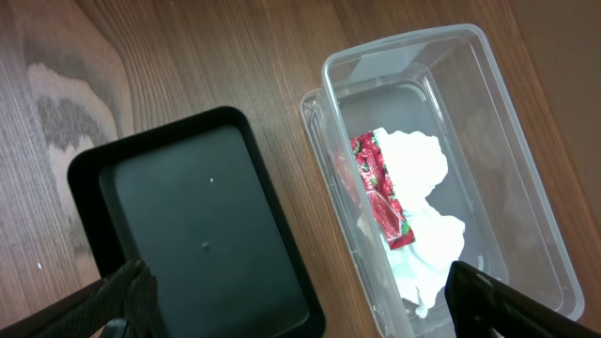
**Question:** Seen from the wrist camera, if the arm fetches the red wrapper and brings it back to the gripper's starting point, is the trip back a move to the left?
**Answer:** Yes.

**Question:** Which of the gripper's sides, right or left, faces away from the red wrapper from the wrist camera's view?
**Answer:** Left.

